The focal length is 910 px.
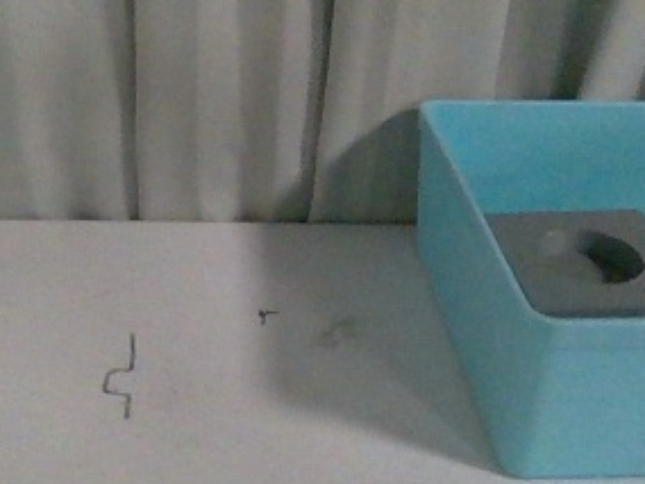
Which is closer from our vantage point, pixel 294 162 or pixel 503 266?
pixel 503 266

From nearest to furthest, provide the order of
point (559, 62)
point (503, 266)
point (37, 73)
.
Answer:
point (503, 266)
point (37, 73)
point (559, 62)

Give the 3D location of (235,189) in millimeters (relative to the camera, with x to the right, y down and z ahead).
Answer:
(-62, -37, 634)

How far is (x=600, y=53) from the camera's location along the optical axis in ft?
1.948

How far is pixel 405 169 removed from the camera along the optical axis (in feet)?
2.068

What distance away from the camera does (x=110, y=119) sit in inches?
23.19

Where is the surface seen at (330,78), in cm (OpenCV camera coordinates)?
(0.4, -10.4, 57.9)

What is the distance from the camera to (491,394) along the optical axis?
467 mm

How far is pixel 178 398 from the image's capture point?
0.490 meters

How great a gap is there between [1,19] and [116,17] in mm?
70

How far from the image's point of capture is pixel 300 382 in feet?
1.666

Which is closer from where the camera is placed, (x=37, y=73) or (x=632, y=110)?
(x=37, y=73)

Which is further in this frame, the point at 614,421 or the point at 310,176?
the point at 310,176

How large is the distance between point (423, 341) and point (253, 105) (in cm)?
18.7

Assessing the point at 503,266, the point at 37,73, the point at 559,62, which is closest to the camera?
the point at 503,266

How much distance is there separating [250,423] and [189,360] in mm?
62

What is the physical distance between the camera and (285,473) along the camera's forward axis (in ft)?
1.475

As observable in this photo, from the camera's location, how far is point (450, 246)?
531 mm

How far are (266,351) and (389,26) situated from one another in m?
0.209

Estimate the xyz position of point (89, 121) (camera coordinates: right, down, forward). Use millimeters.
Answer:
(-154, -80, 588)

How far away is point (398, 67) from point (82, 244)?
0.792ft

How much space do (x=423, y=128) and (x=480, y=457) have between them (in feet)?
0.689

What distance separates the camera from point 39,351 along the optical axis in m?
0.514
